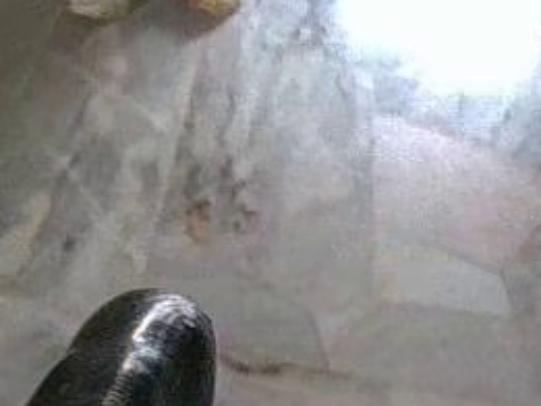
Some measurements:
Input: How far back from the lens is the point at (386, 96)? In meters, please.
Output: Depth: 1.248 meters.
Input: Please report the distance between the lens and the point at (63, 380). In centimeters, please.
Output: The point at (63, 380) sits about 7.8 centimeters away.
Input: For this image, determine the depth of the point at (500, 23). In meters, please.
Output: The depth is 1.345 meters.
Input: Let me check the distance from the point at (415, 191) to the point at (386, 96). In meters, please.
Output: They're about 0.216 meters apart.
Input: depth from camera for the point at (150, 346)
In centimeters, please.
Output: Looks like 8.3 centimeters.
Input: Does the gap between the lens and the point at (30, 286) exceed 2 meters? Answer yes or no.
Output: no
